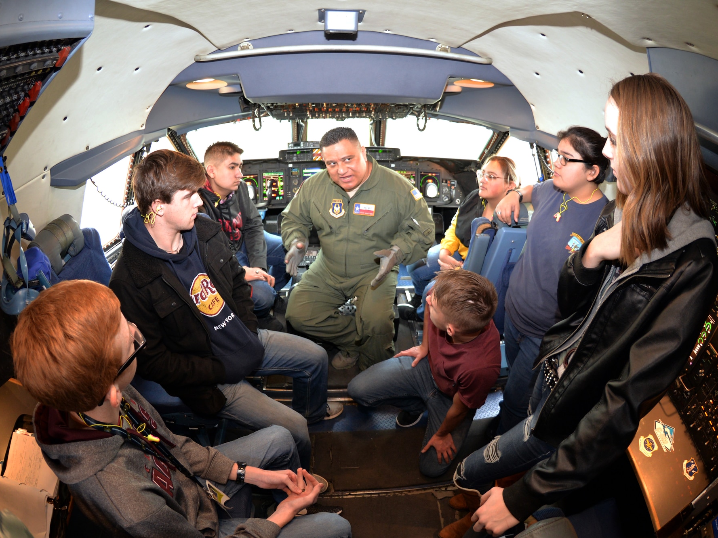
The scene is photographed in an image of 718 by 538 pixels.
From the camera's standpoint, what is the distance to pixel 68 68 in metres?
2.14

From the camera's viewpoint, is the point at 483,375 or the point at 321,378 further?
the point at 321,378

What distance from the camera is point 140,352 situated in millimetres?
1990

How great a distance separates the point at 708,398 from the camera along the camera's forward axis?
1694 mm

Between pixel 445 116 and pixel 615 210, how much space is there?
120 inches

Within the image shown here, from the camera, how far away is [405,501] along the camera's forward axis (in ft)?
8.01

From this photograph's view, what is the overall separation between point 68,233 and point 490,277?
90.8 inches

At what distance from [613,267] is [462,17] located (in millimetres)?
1490

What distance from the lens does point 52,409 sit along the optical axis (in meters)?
1.29

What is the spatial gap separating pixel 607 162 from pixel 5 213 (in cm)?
275

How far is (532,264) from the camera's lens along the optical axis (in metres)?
2.38

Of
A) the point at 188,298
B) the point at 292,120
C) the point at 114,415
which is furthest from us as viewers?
the point at 292,120

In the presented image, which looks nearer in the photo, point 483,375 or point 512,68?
point 483,375

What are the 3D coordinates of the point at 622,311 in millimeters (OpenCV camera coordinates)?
(759, 123, 1416)

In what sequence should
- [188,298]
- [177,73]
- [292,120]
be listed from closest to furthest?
[188,298], [177,73], [292,120]

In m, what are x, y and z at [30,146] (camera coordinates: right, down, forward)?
(-1.51, -0.56, 2.20)

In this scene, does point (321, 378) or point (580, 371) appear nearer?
point (580, 371)

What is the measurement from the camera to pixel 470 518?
2.11 metres

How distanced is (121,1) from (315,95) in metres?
1.80

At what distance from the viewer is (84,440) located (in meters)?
1.25

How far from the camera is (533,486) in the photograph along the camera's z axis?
146 cm

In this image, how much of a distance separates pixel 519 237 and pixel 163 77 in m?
2.40

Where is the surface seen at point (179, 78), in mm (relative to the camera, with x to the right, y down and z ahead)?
(-1214, -1293, 3261)
